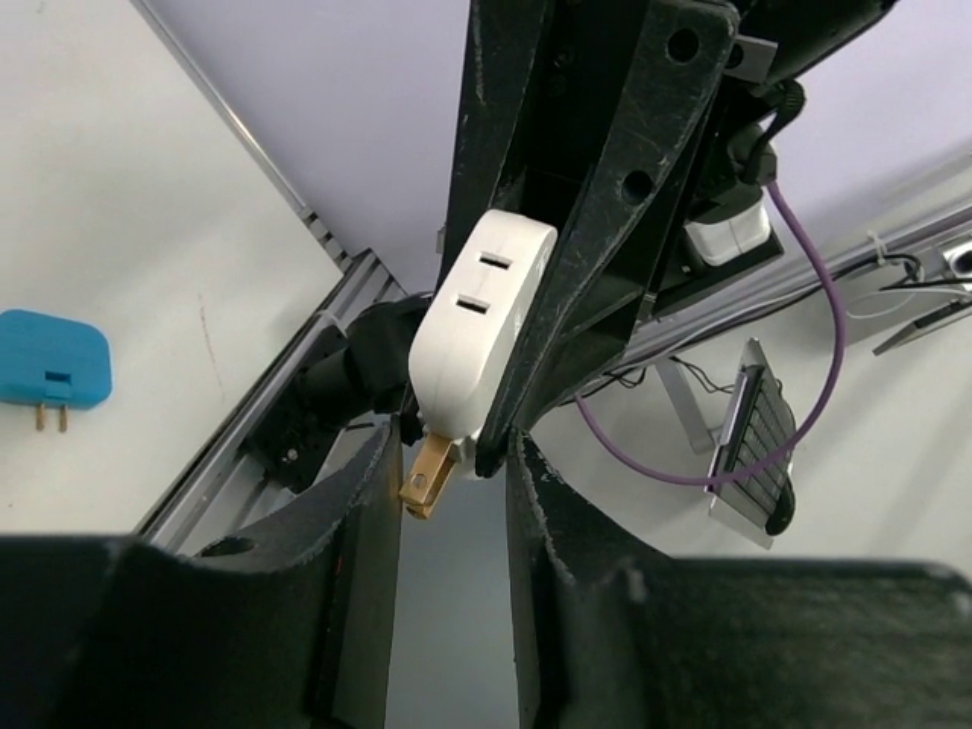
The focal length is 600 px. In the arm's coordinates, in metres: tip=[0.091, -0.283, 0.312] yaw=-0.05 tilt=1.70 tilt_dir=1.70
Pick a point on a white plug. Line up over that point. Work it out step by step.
White plug: at (471, 327)
Going straight down, the gripper lands at: (460, 439)
Offset right in the picture ≈ -0.021 m
Offset up in the picture ≈ 0.009 m
Picture right, in the arm's axes = (cos(yaw), sin(yaw)) = (cos(-0.05), sin(-0.05)) = (0.999, -0.050)
Picture up, in the arm's axes = (-sin(yaw), cos(yaw)) = (0.050, 0.999)
Move = offset right · picture right + offset up · picture up = -0.021 · (0.999, -0.050) + 0.009 · (0.050, 0.999) = (-0.021, 0.010) m
New position = tip + move = (0.091, -0.283) + (-0.021, 0.010) = (0.070, -0.273) m
Distance to move = √((-0.021)² + 0.010²) = 0.023 m
Already lined up (within 0.02 m)? 0.023 ≥ 0.02, so no
